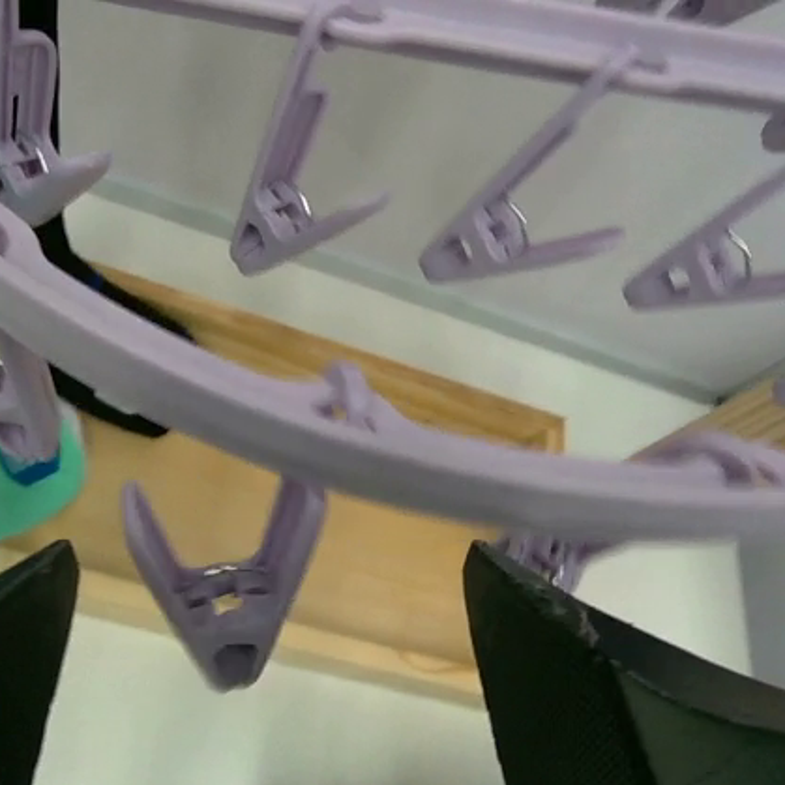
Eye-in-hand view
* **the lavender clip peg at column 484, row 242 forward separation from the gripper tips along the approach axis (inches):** 3.8
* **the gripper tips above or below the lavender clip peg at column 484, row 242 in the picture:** below
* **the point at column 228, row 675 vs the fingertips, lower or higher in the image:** lower
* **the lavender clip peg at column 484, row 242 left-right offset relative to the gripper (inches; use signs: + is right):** +2.3
